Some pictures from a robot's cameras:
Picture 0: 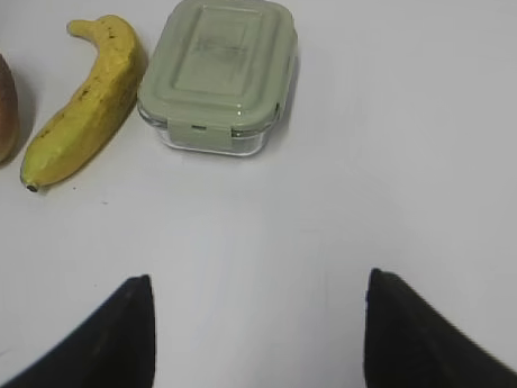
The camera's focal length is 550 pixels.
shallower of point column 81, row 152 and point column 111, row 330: point column 111, row 330
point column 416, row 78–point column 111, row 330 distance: 17.2 inches
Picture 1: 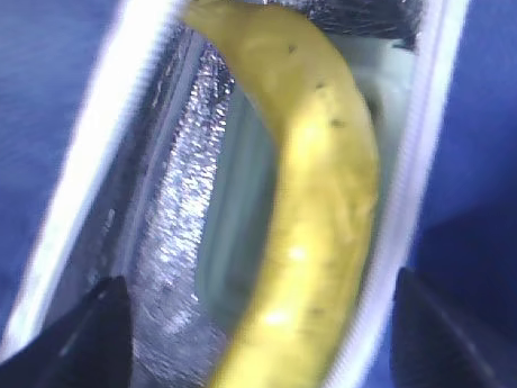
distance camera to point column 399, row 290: 4.4 inches
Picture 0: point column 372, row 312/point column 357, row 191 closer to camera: point column 372, row 312
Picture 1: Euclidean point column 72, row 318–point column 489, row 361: 2.7 inches
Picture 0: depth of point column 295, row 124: 17.9 inches
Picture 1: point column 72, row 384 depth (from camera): 3.4 inches
